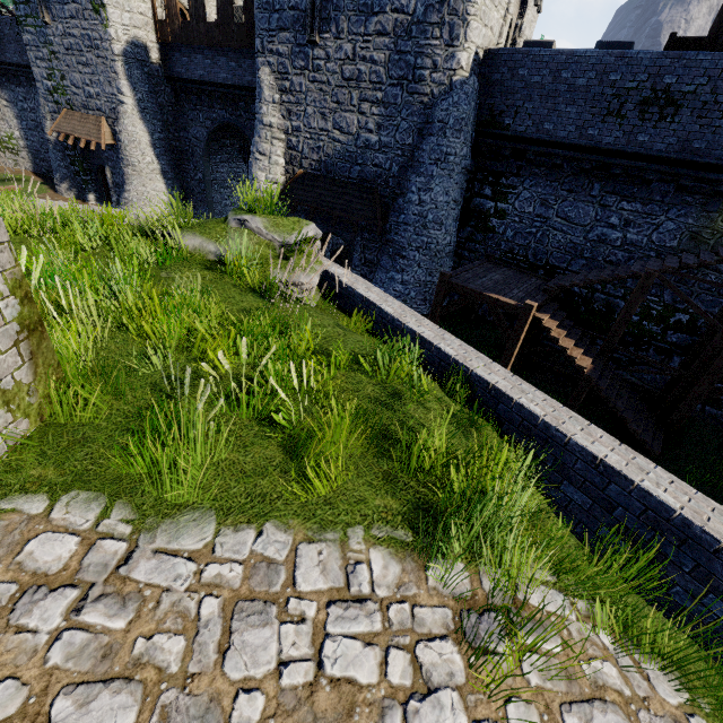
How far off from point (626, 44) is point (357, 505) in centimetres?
2028

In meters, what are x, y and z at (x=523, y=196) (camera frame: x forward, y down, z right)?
(14.83, -6.79, 6.65)

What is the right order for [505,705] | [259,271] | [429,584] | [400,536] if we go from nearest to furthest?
[505,705], [429,584], [400,536], [259,271]

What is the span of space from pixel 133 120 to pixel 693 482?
103ft

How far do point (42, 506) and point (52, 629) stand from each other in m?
0.94

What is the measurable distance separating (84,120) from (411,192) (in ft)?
76.3

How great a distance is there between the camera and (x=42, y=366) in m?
3.23

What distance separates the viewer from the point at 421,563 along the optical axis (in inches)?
107

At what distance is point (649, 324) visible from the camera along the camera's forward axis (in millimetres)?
13711

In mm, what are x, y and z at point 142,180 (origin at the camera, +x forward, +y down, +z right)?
(23422, -11748, -14163)

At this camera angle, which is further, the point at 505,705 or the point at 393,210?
the point at 393,210

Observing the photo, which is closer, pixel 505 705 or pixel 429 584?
pixel 505 705

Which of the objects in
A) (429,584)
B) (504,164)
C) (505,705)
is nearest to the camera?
(505,705)

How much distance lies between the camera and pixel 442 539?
290cm

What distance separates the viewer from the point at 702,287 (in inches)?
488

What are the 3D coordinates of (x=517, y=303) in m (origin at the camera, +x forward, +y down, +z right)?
(11.35, -1.83, 4.91)

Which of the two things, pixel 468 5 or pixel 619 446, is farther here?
pixel 468 5

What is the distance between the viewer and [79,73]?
22.2m

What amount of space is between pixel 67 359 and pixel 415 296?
555 inches

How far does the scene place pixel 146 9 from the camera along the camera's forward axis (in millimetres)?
20469

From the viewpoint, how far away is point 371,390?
4.46 metres

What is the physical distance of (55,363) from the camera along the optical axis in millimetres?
3383

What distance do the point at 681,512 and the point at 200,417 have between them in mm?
4609
